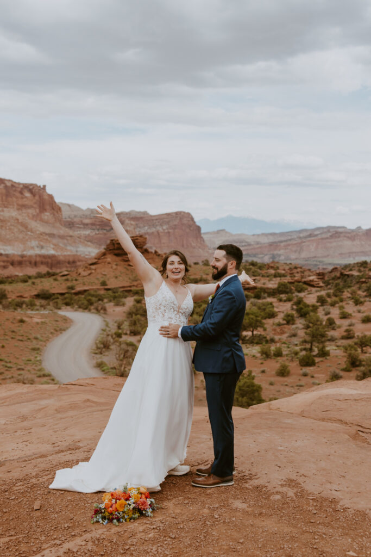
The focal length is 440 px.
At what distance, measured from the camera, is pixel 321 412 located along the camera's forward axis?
24.3 ft

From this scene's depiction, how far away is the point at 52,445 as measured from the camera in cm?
586

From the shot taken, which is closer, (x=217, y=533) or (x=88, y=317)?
(x=217, y=533)

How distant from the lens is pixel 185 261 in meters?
4.61

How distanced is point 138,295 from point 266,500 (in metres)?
42.5

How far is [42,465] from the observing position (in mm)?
5062

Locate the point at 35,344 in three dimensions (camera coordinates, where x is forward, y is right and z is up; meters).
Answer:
(22.72, -7.77, -3.38)

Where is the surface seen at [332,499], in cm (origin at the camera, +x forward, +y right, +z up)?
(394, 132, -198)

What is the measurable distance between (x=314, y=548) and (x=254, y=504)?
2.66 feet

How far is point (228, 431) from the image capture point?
427 cm

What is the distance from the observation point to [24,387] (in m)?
9.95

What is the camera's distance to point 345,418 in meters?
7.00

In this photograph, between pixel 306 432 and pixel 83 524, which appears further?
pixel 306 432

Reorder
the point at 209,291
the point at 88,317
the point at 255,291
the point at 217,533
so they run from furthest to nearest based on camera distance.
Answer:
the point at 255,291 → the point at 88,317 → the point at 209,291 → the point at 217,533

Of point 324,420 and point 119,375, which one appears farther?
point 119,375

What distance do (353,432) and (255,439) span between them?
60.7 inches

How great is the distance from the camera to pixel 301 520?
354cm

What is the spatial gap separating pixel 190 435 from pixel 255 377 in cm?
1077

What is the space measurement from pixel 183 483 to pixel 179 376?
42.8 inches

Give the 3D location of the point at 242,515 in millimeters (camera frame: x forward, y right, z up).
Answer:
(3623, 470, -1949)

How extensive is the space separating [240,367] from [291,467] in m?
1.47

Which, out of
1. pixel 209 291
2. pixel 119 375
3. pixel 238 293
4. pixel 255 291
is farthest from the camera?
pixel 255 291

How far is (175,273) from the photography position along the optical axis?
451 cm
